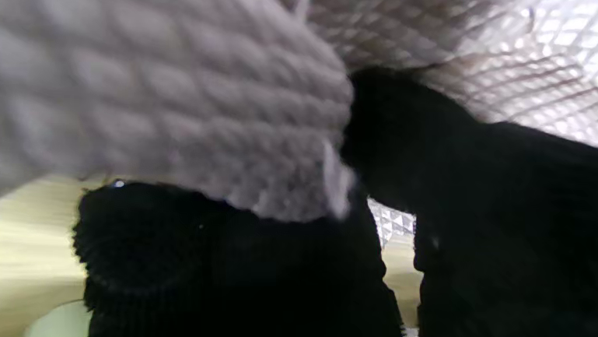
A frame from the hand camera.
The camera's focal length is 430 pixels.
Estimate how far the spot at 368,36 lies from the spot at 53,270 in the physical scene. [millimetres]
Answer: The distance is about 113 millimetres.
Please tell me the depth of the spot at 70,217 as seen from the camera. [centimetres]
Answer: About 11.0 centimetres.
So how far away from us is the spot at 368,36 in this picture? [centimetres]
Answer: It's roughly 8.8 centimetres from the lens.
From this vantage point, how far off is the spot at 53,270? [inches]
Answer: Around 5.1 inches.
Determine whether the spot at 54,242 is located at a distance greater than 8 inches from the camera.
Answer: no
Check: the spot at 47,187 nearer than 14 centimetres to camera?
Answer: yes
